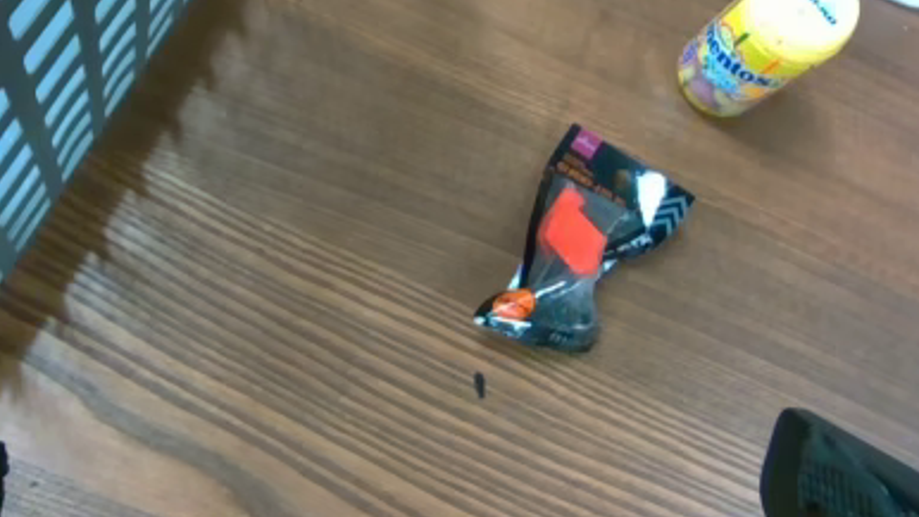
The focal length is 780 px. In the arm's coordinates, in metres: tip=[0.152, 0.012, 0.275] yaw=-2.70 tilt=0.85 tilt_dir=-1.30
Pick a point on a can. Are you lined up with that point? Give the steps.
Can: pixel (784, 27)
Where the gripper would land if lowered straight down: (256, 474)
Offset right in the picture ≈ 0.258 m
Offset up in the picture ≈ 0.223 m
Picture right, in the arm's axes = (cos(yaw), sin(yaw)) = (cos(-2.70), sin(-2.70)) = (-0.904, -0.427)
Picture up, in the arm's axes = (-sin(yaw), cos(yaw)) = (0.427, -0.904)
Move = offset right * picture right + offset up * picture up = 0.258 * (-0.904, -0.427) + 0.223 * (0.427, -0.904) = (-0.138, -0.312) m
Goal = tip + move = (0.152, 0.012) + (-0.138, -0.312) = (0.014, -0.300) m
Distance to move = sqrt((-0.138)^2 + (-0.312)^2) = 0.341 m
Lined up (within 0.02 m)? 0.341 >= 0.02, so no
